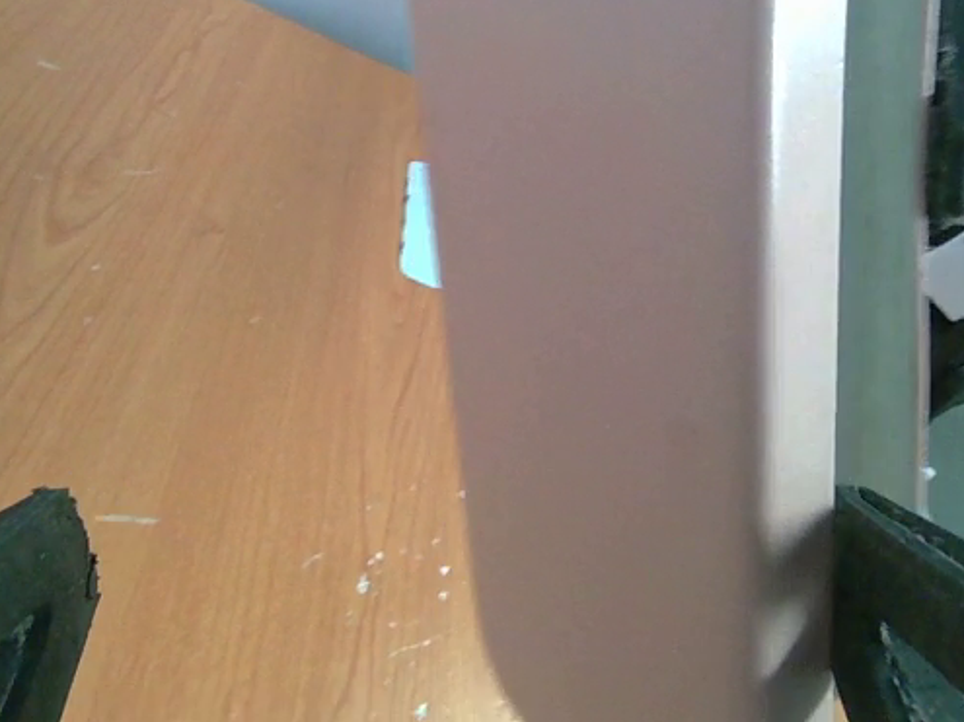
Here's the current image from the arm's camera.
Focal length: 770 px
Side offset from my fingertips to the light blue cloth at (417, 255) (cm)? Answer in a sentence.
The left/right displacement of the light blue cloth at (417, 255) relative to the tool tip is 2.1cm left.
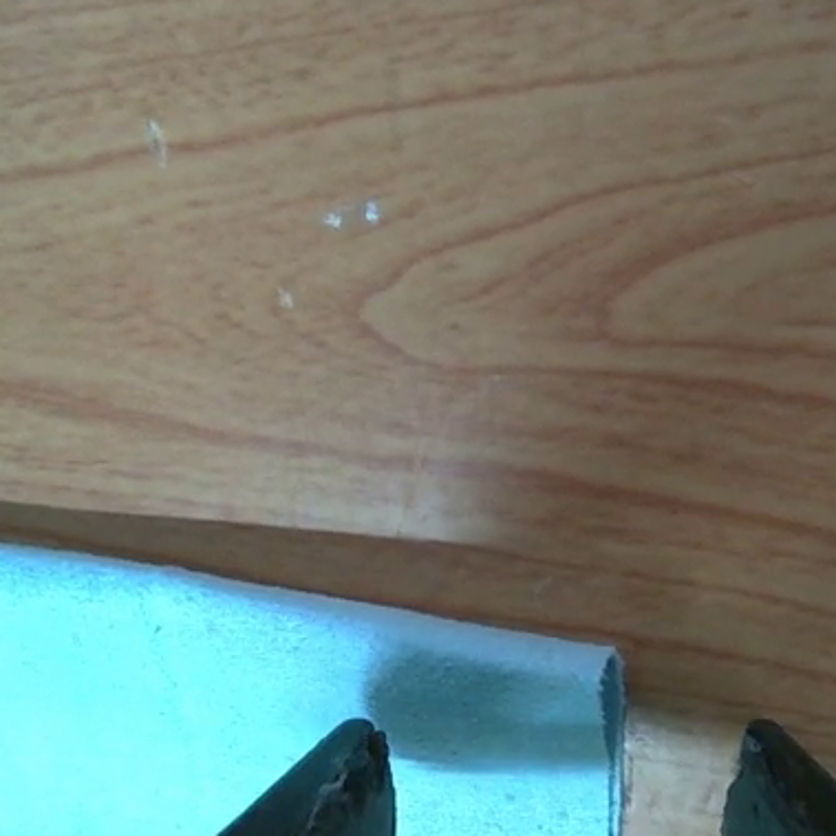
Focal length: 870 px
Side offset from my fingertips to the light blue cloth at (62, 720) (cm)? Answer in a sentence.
The left/right displacement of the light blue cloth at (62, 720) relative to the tool tip is 6.6cm left.
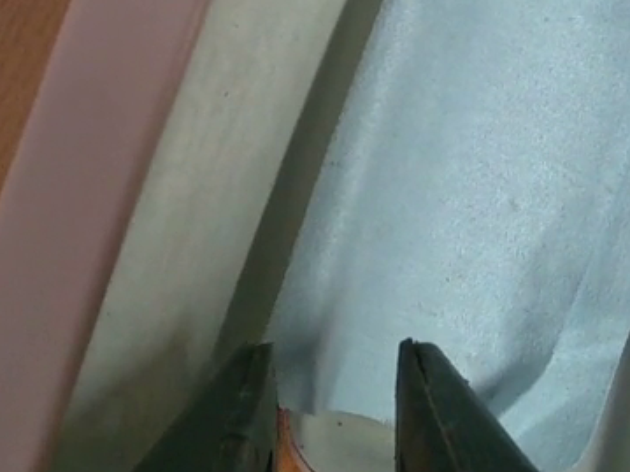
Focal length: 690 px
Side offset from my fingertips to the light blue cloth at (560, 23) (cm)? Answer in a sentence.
The left/right displacement of the light blue cloth at (560, 23) relative to the tool tip is 4.4cm right.
